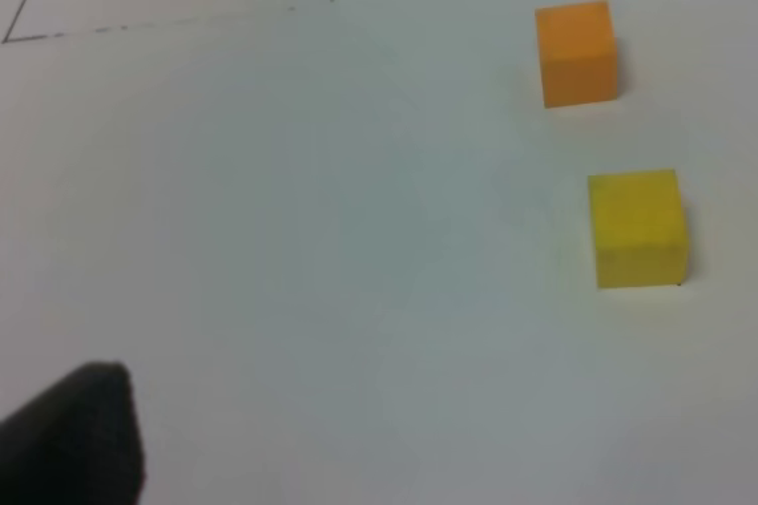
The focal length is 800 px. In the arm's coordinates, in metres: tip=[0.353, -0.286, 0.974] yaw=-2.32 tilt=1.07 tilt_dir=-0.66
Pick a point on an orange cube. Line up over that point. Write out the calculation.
Orange cube: pixel (577, 52)
Where the gripper would land: below the picture
Offset right in the picture ≈ 0.050 m
Offset up in the picture ≈ 0.274 m
Picture right, in the arm's axes = (cos(yaw), sin(yaw)) = (cos(-2.32), sin(-2.32)) = (-0.681, -0.732)
Picture up, in the arm's axes = (-sin(yaw), cos(yaw)) = (0.732, -0.681)
Move = offset right × picture right + offset up × picture up = 0.050 × (-0.681, -0.732) + 0.274 × (0.732, -0.681) = (0.167, -0.223) m
Goal = tip + move = (0.353, -0.286) + (0.167, -0.223) = (0.520, -0.509) m
Length of the move = √(0.167² + (-0.223)²) = 0.279 m
Lined up before the move (within 0.02 m)? 0.279 ≥ 0.02, so no
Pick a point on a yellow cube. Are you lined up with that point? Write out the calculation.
Yellow cube: pixel (640, 227)
Where the gripper would land: below the picture
Offset right in the picture ≈ 0.063 m
Offset up in the picture ≈ 0.160 m
Picture right, in the arm's axes = (cos(yaw), sin(yaw)) = (cos(-2.32), sin(-2.32)) = (-0.681, -0.732)
Picture up, in the arm's axes = (-sin(yaw), cos(yaw)) = (0.732, -0.681)
Move = offset right × picture right + offset up × picture up = 0.063 × (-0.681, -0.732) + 0.160 × (0.732, -0.681) = (0.074, -0.155) m
Goal = tip + move = (0.353, -0.286) + (0.074, -0.155) = (0.427, -0.441) m
Length of the move = √(0.074² + (-0.155)²) = 0.172 m
Lined up (within 0.02 m)? 0.172 ≥ 0.02, so no
